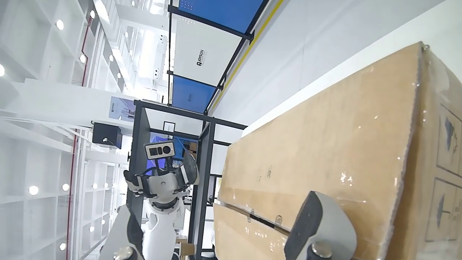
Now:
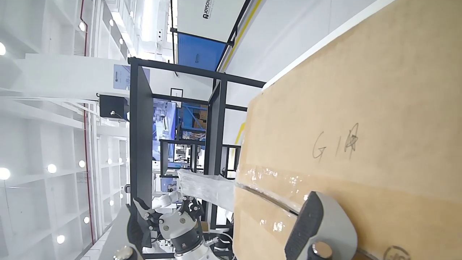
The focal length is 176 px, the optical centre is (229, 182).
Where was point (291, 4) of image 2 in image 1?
[271, 59]
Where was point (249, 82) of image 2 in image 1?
[234, 125]
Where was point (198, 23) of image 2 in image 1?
[192, 69]
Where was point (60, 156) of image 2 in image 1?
[43, 179]
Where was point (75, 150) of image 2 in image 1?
[60, 173]
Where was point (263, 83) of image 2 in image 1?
[244, 127]
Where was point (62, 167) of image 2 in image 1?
[44, 190]
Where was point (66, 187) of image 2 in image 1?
[45, 211]
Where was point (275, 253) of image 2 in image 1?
[240, 244]
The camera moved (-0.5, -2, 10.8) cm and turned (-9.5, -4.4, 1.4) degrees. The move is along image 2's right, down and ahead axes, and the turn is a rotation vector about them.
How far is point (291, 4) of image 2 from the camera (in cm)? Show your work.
In image 1: (271, 59)
Lens distortion: too large to triangulate
Depth by eye: about 140.5 cm
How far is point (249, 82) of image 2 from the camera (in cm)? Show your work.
In image 1: (234, 125)
Lens distortion: small
Corrected for the turn = (234, 125) rotated by (9.5, 4.4, -1.4) degrees = (247, 90)
Parallax in y = 90 - 82 = 8 px, too small to triangulate
Depth by eye: about 66.3 cm
